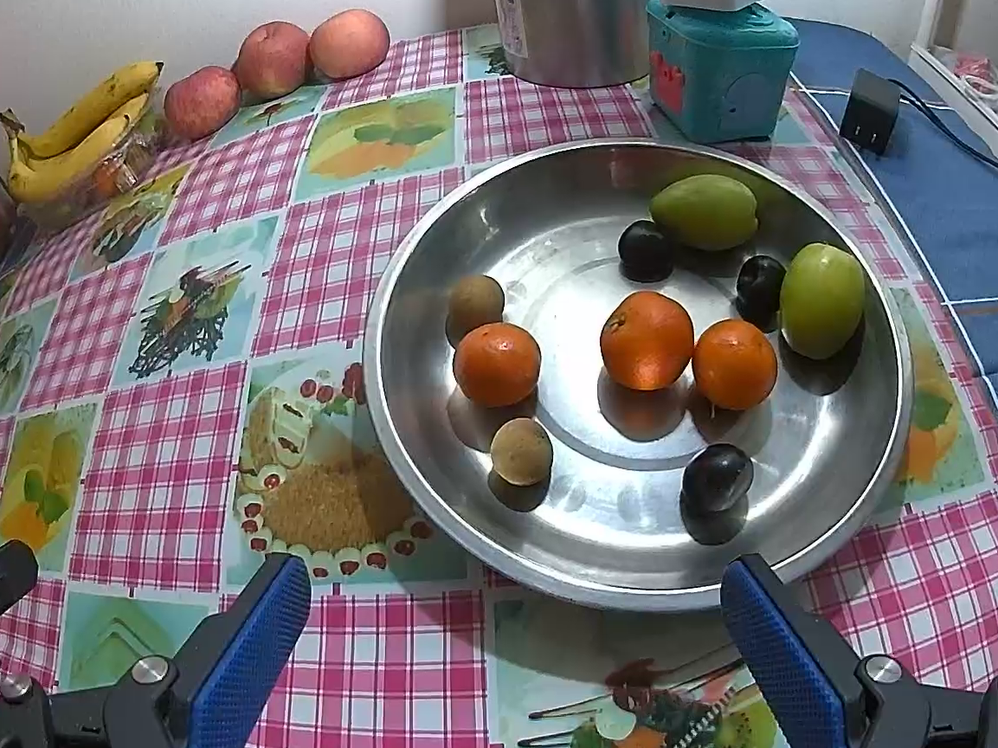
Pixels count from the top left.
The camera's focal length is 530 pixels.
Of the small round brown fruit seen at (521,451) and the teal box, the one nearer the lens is the small round brown fruit.
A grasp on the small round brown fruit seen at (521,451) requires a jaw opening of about 0.023 metres.
